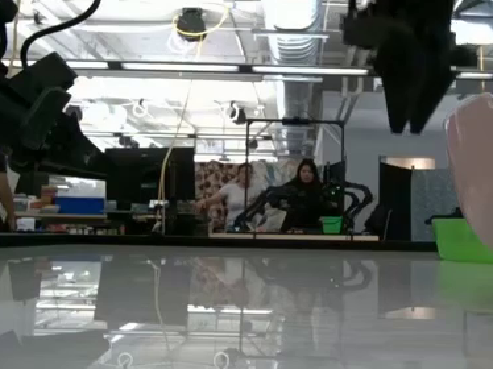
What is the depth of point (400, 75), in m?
0.412
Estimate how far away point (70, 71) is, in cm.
45.2
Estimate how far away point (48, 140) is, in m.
0.409
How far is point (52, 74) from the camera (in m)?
0.440
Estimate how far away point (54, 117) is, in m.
0.376
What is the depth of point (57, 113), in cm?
37.8
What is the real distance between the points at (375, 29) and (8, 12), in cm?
35.9
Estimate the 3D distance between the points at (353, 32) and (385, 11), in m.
0.072
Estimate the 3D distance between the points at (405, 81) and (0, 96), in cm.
38.5
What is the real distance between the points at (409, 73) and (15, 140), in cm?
35.4
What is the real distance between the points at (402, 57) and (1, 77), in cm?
38.0
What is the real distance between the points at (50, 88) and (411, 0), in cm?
33.5
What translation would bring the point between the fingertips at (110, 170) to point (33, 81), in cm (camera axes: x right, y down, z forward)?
-4.8, -8.7, -6.0
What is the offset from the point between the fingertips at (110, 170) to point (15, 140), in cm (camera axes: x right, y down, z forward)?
-2.9, -2.2, -11.5
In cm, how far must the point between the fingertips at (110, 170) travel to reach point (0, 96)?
12.4
